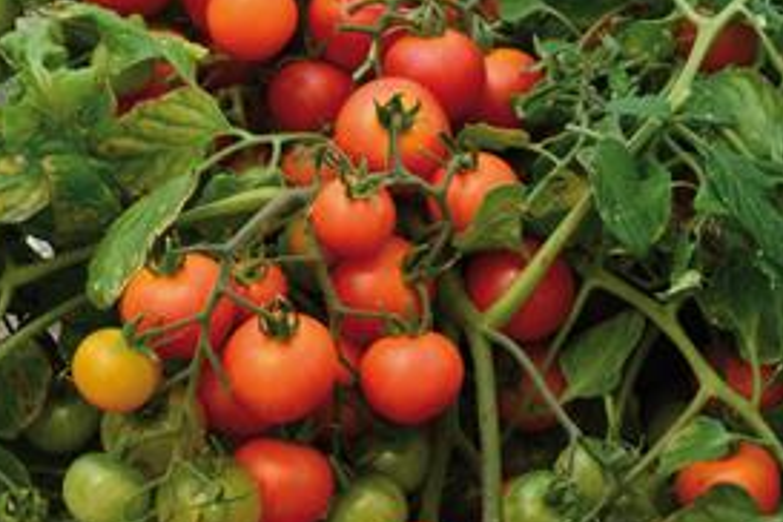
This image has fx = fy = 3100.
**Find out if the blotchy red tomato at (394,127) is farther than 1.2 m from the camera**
no

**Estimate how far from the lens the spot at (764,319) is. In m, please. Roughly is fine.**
roughly 0.90 m

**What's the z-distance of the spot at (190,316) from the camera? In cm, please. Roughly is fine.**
roughly 85 cm

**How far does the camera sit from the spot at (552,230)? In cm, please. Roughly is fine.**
roughly 92 cm

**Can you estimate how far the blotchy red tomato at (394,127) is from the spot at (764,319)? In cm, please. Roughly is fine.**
roughly 12 cm

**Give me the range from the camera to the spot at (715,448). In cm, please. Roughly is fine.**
roughly 86 cm

